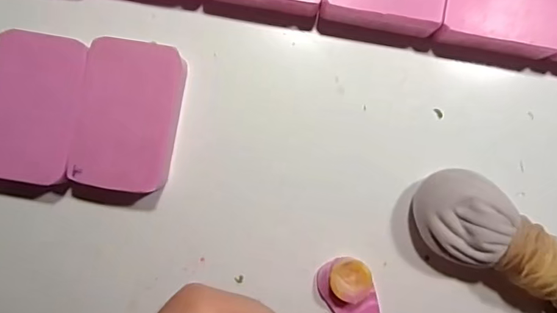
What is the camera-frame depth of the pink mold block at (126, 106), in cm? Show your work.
Edges: (141, 41), (114, 191)
True span across the view ≈ 7.4 cm
Span in pixels = √((141 - 114)² + (191 - 41)²) = 152 px
Focal length ≈ 460 px
Distance from the camera = focal length · true span / span in pixels = 460 · 7.4 / 152 = 22.4 cm
